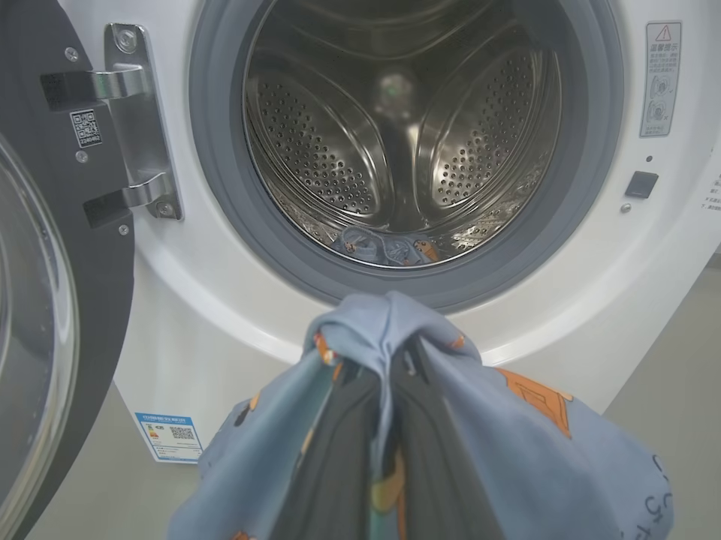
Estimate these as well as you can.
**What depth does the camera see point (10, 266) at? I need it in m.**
The camera is 0.17m from point (10, 266).

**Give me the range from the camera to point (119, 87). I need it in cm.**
Roughly 24cm.

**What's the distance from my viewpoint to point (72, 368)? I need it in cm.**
Roughly 17cm.

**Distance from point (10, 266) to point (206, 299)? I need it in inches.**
roughly 7in

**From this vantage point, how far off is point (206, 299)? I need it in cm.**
About 36cm.

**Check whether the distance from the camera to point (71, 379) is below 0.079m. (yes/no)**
No

